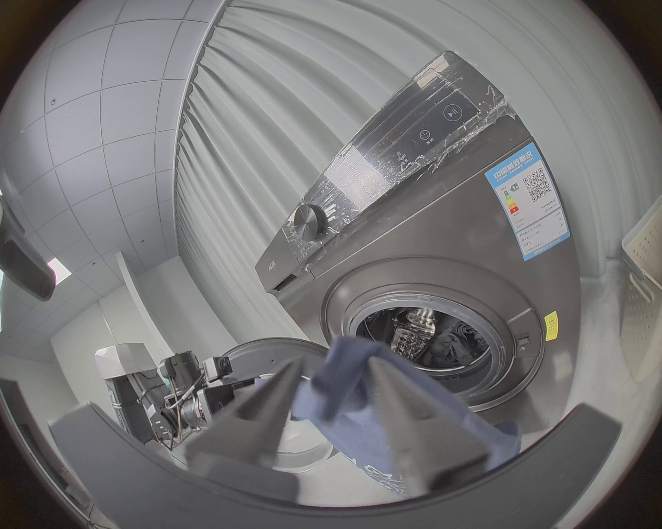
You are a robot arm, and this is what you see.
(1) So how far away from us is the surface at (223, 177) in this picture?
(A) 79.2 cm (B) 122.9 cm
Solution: B
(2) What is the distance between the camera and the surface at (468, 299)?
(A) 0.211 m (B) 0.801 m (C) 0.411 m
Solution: A
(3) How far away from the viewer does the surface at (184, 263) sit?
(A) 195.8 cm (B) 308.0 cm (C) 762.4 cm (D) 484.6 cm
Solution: B
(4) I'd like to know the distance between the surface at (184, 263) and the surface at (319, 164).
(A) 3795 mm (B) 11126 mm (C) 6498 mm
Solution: A
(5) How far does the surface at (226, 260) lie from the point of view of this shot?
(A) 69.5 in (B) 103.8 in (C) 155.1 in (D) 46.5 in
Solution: A
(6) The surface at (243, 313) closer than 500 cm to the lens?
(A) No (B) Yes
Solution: B
